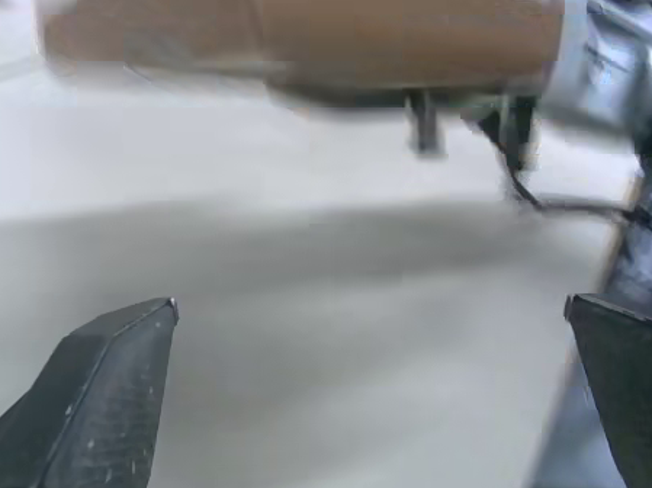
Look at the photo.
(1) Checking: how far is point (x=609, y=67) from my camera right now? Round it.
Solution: 0.25 metres from the camera.
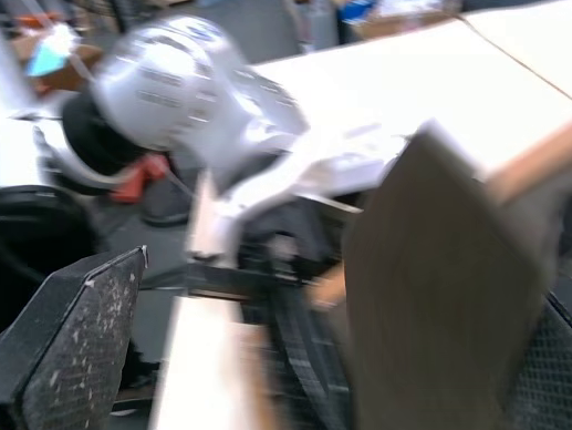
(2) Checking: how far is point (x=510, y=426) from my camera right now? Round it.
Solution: 0.08 metres from the camera.
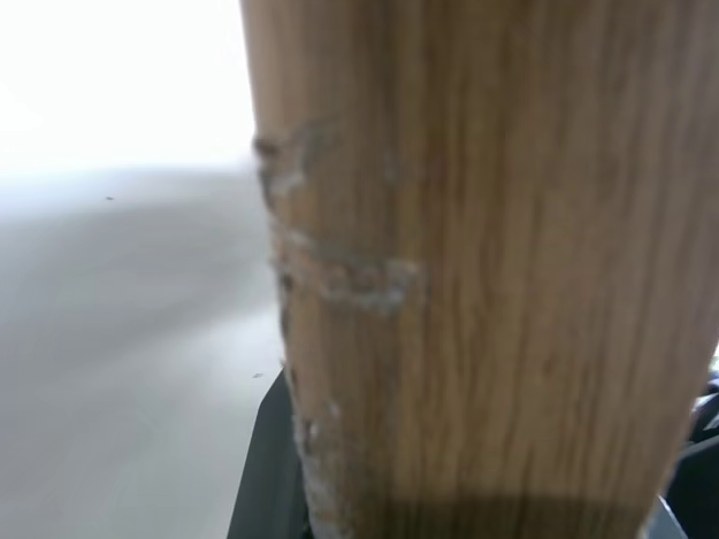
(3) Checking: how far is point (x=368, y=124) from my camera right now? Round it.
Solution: 0.04 metres from the camera.
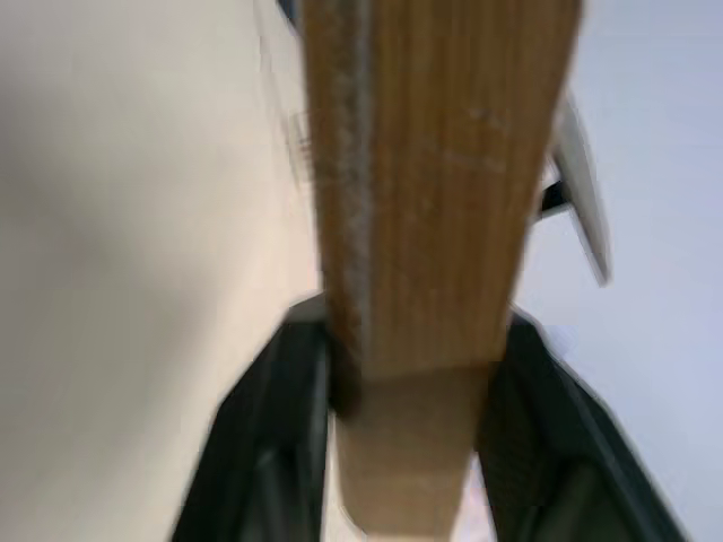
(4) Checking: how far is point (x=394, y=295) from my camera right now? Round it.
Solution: 0.06 metres from the camera.
